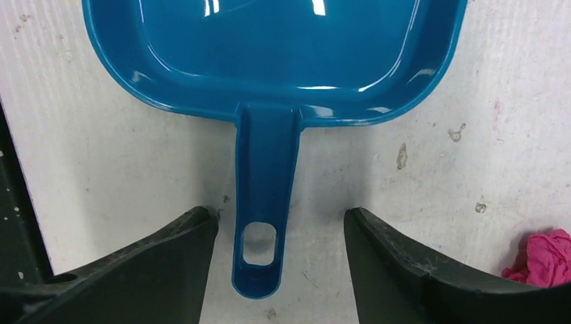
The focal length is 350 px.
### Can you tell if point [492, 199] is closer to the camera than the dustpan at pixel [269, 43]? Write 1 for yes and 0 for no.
0

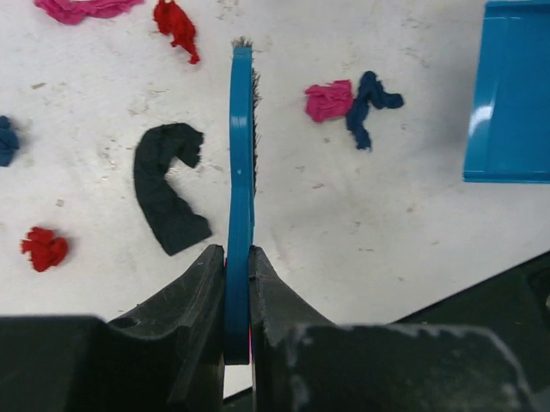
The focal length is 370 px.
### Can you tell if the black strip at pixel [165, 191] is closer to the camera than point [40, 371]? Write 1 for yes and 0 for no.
0

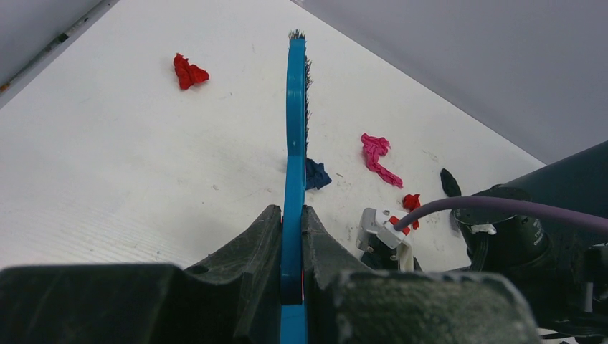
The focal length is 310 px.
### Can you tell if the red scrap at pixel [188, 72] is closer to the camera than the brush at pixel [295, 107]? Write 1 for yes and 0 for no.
0

